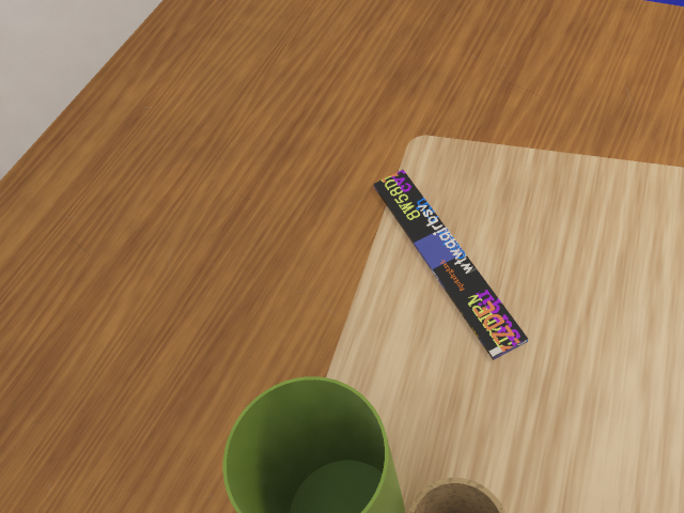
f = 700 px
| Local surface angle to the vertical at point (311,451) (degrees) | 1° |
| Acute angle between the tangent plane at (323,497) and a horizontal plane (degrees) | 0° |
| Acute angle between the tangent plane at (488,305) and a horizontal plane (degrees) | 0° |
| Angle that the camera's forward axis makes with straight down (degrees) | 35° |
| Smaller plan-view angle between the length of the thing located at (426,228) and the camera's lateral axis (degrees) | 64° |
